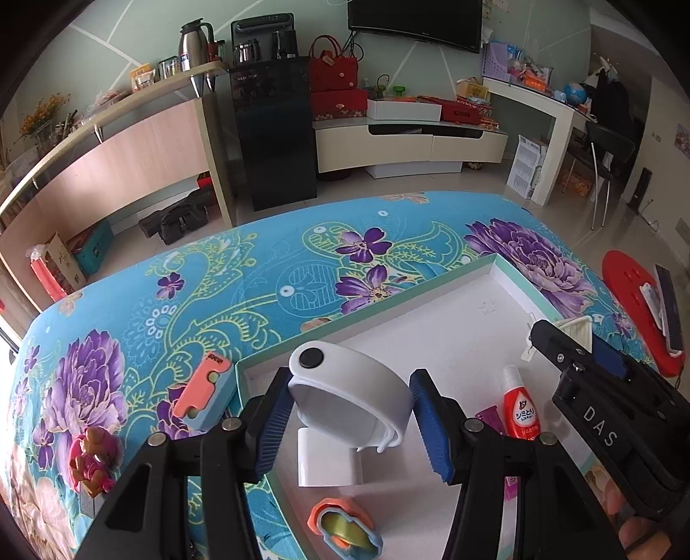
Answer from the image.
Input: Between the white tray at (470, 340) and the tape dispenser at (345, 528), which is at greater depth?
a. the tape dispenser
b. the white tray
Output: b
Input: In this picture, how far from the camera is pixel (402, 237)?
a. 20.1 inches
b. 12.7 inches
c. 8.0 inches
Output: b
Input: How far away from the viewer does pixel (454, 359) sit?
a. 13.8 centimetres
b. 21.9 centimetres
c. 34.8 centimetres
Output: b
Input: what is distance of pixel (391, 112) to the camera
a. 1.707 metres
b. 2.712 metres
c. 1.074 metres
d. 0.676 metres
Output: c
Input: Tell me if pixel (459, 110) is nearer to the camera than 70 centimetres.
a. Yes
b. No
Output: b
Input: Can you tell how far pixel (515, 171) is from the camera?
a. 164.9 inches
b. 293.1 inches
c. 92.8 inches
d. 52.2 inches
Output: d
